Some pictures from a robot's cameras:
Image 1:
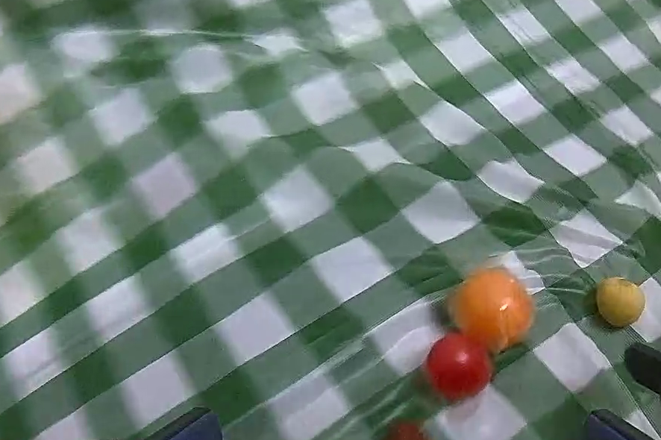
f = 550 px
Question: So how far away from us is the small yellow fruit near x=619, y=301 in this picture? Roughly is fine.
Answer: 10 inches

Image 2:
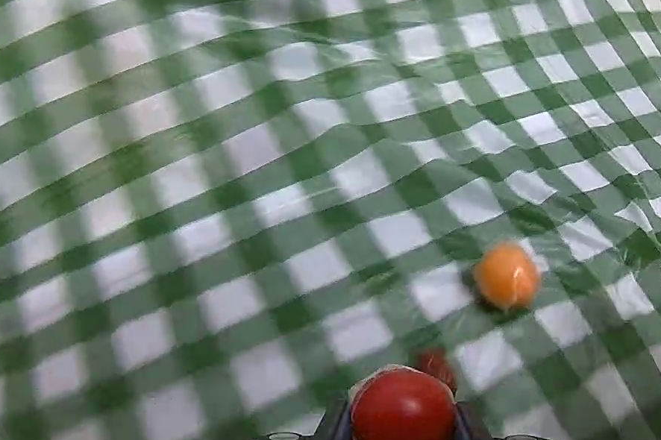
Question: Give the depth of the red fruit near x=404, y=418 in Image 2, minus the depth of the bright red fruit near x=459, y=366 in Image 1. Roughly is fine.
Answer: -4 inches

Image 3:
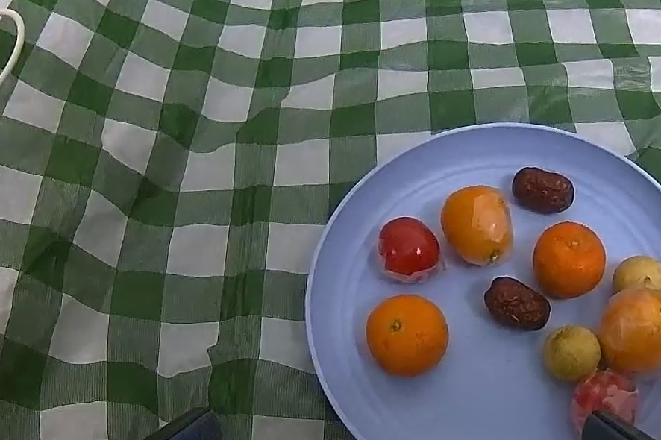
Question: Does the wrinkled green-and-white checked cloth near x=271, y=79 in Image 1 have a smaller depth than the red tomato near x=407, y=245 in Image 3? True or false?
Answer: false

